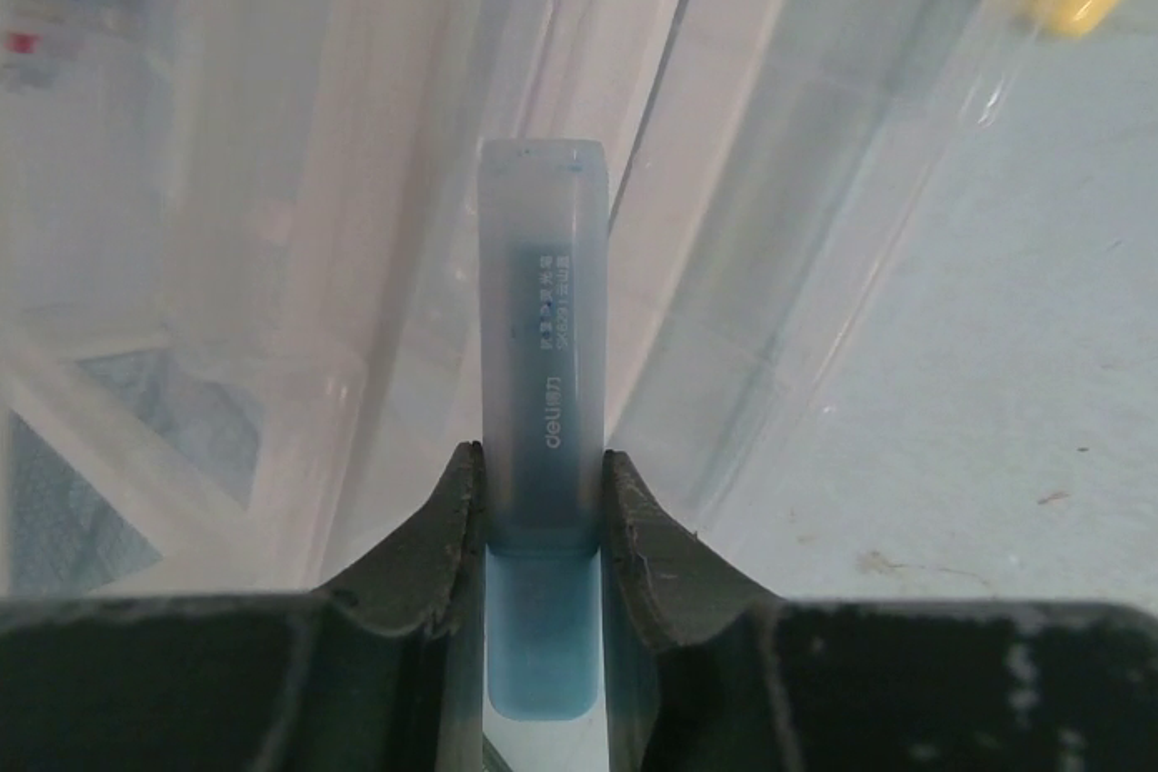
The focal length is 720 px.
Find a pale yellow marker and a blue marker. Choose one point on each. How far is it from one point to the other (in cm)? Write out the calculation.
Pale yellow marker: pixel (1078, 14), depth ≈ 17.3 cm
Blue marker: pixel (539, 173), depth ≈ 11.2 cm
Gap in the image plane ≈ 14.1 cm
Depth gap = 17.3 - 11.2 = 6.1 cm
Straight-line distance = √(gap in the image plane² + depth gap²) = √(14.1² + 6.1²) = 15.4 cm
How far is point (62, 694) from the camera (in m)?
0.031
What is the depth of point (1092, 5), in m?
0.172
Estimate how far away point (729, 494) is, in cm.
25.8
